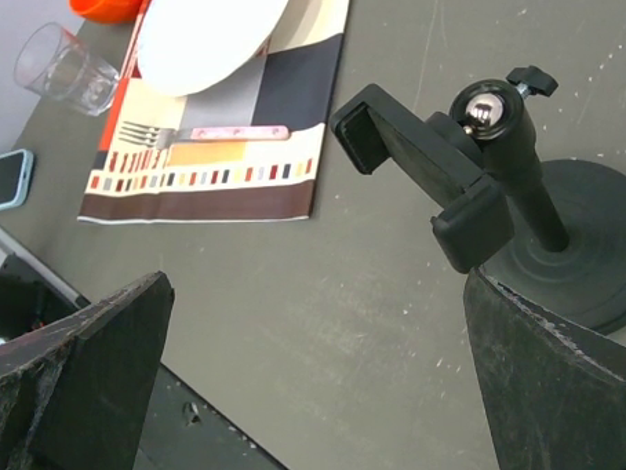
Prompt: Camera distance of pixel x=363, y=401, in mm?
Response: 370 mm

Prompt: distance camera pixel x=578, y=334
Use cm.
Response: 9.9 cm

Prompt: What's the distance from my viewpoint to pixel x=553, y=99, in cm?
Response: 36.0 cm

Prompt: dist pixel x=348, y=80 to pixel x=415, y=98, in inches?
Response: 2.8 in

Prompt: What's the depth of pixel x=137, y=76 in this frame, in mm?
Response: 619 mm

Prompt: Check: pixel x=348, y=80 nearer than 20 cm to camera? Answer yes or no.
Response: No

